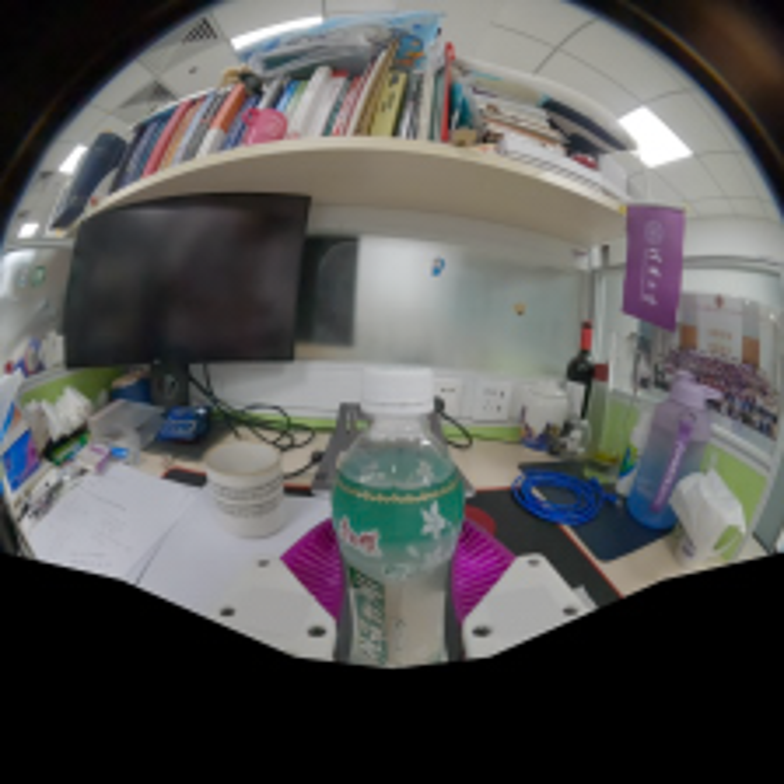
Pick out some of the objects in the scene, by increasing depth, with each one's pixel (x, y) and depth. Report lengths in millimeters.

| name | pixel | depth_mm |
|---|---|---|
| white mug | [243, 477] | 259 |
| blue cable coil | [589, 495] | 394 |
| black monitor | [215, 278] | 451 |
| wine bottle | [582, 369] | 559 |

